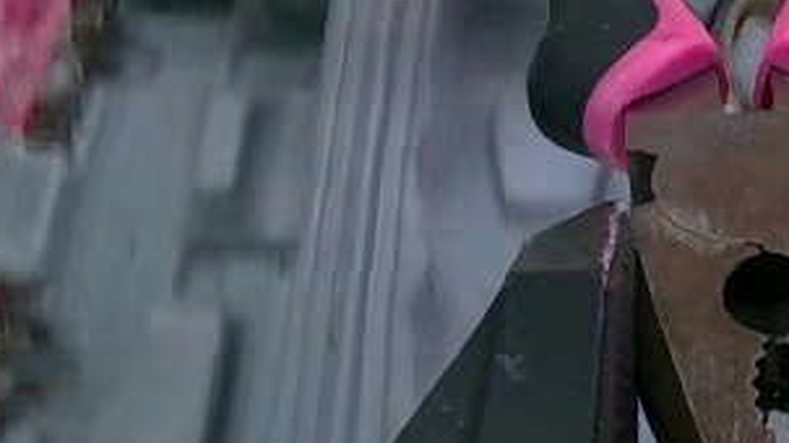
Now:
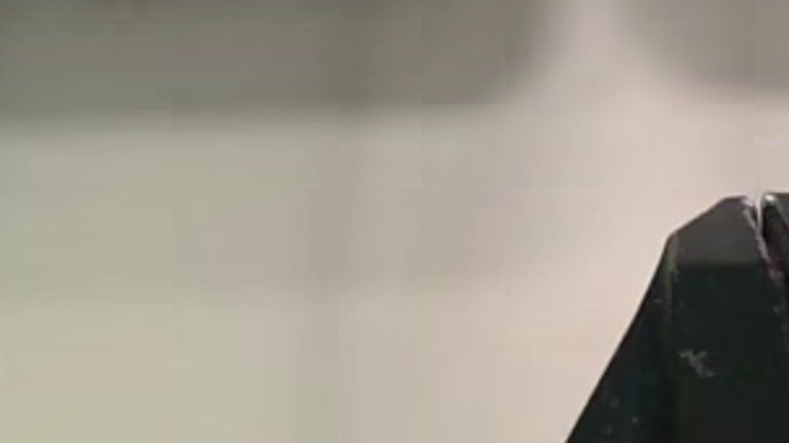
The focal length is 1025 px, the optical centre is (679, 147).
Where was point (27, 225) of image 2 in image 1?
out of view
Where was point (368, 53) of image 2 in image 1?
out of view
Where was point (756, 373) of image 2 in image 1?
on the gripper
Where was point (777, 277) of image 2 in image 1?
on the gripper
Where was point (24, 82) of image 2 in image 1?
out of view
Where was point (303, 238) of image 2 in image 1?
out of view
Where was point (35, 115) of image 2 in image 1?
out of view
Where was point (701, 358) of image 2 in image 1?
on the gripper
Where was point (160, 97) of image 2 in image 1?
out of view
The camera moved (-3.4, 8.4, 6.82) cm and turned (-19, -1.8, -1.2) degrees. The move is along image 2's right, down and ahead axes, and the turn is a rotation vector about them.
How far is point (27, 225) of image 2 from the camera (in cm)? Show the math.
In image 1: out of view, so can't triangulate
Depth ≈ 11.9 cm
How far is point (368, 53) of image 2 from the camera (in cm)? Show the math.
In image 1: out of view, so can't triangulate
Depth ≈ 12.5 cm
